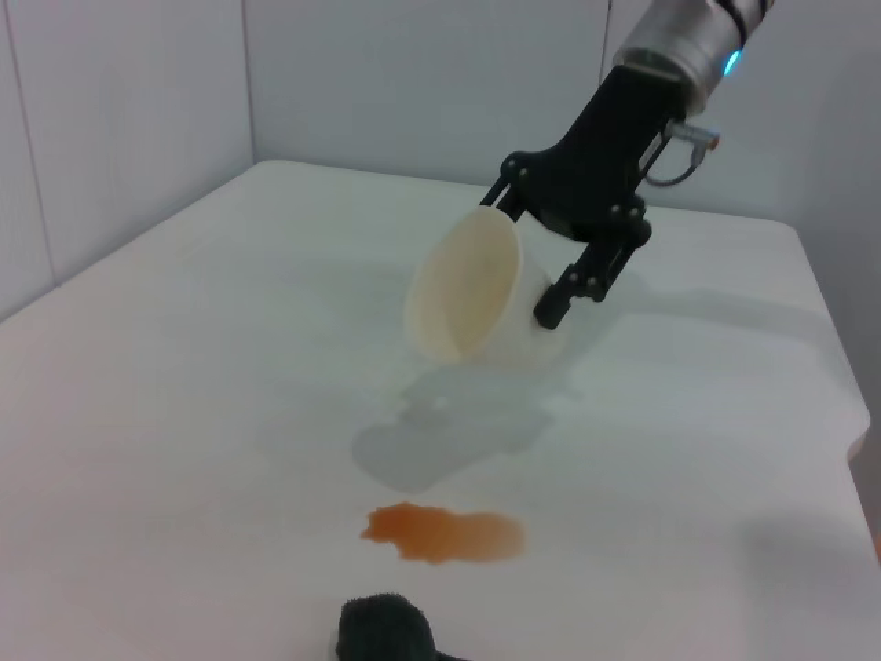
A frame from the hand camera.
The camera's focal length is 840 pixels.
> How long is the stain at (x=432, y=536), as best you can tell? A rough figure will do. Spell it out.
Eight centimetres
